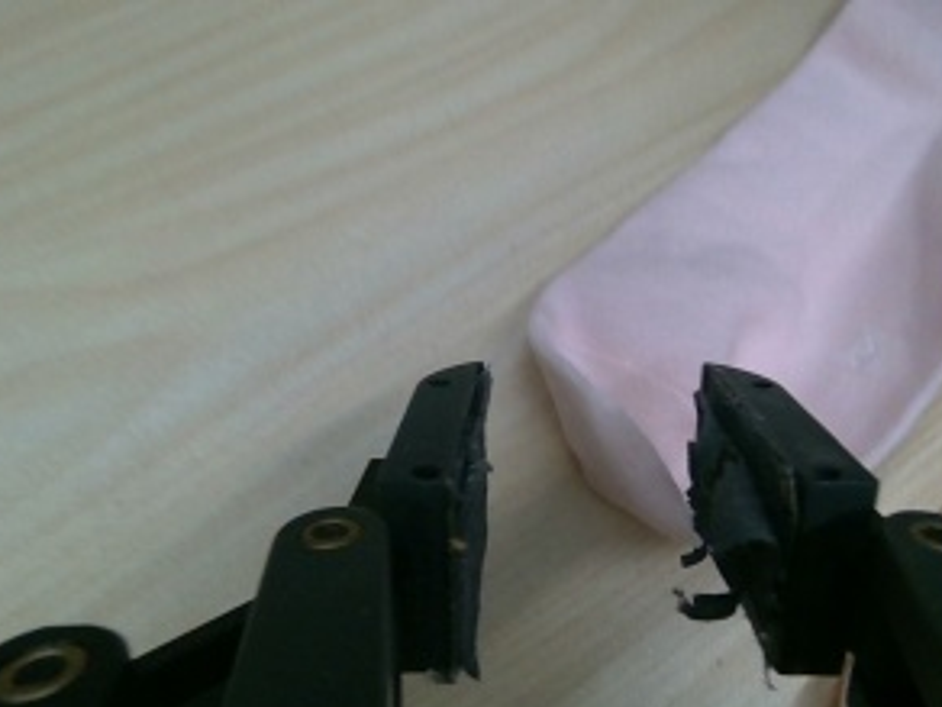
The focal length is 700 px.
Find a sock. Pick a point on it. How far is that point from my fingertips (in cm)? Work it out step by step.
Where the fingertips would meet: pixel (592, 434), depth ≈ 11.4 cm
Sock: pixel (927, 153), depth ≈ 17.0 cm
Ahead = object depth - fingertip depth = 17.0 - 11.4 = 5.6 cm
Right of the fingertips ≈ 8.7 cm
Down from the fingertips ≈ -6.5 cm
Total distance = sqrt(ahead^2 + right^2 + down^2) = sqrt(5.6^2 + 8.7^2 + (-6.5)^2) = 12.2 cm
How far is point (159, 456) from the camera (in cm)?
12.6
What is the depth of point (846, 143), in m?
0.169
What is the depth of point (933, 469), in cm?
14.7
